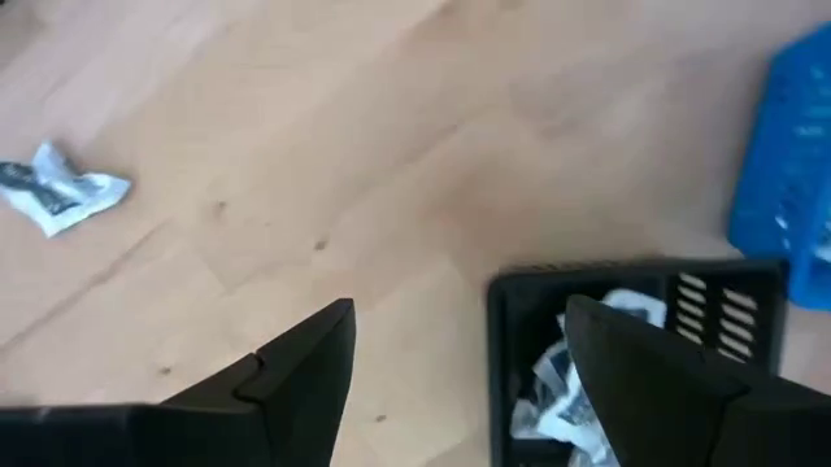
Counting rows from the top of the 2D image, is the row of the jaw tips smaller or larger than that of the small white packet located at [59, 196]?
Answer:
Larger
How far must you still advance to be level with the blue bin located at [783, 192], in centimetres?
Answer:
6.2cm
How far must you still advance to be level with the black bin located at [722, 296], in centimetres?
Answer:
6.1cm
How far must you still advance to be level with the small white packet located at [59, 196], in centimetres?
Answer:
9.3cm
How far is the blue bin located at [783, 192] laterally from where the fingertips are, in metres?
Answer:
Right by 0.131m
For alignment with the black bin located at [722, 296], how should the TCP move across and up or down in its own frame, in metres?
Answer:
Right by 0.118m, down by 0.028m
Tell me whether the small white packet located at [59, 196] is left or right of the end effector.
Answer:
Left
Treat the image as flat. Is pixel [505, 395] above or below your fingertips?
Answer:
Below
